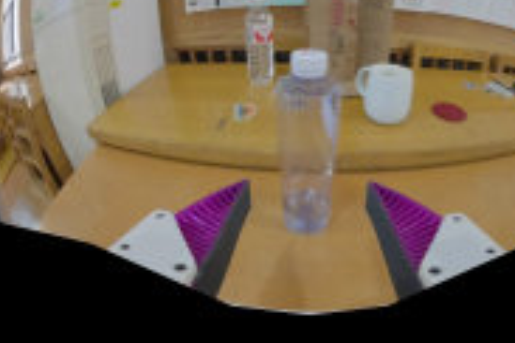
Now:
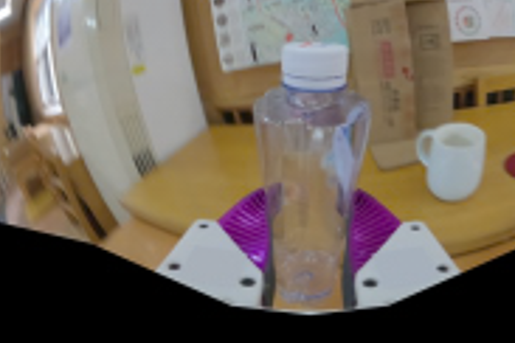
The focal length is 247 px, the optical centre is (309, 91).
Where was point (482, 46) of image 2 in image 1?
[422, 18]
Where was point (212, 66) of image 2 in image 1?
[176, 7]
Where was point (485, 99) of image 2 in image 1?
[419, 62]
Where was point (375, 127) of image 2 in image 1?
hidden
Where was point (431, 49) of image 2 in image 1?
[375, 10]
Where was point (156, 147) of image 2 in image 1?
[121, 79]
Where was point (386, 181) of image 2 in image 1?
hidden
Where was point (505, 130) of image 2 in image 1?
[434, 86]
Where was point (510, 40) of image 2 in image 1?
[450, 18]
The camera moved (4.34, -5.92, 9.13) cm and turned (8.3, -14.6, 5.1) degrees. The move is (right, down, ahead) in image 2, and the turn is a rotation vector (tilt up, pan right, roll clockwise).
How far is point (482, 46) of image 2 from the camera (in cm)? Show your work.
In image 1: (422, 18)
Lens distortion: too large to triangulate
Depth by eye ≈ 59.6 cm
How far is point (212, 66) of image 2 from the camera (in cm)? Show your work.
In image 1: (176, 7)
Lens distortion: too large to triangulate
Depth by eye ≈ 81.3 cm
